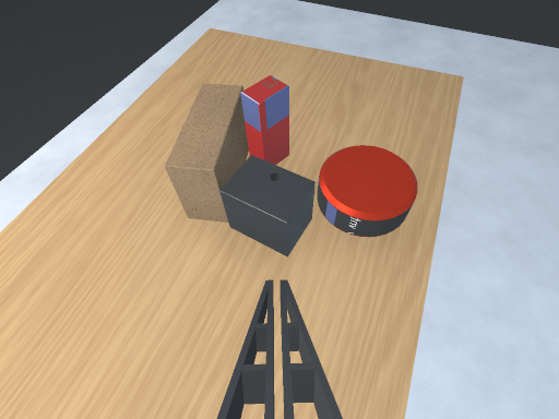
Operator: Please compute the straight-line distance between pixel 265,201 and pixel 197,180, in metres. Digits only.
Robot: 0.057
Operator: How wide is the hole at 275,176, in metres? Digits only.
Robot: 0.008
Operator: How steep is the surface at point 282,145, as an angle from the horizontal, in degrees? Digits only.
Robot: 90
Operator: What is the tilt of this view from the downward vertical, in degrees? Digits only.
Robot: 35
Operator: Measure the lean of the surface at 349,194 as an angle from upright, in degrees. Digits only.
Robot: 90
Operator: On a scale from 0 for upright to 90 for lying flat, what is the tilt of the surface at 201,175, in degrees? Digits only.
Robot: 1
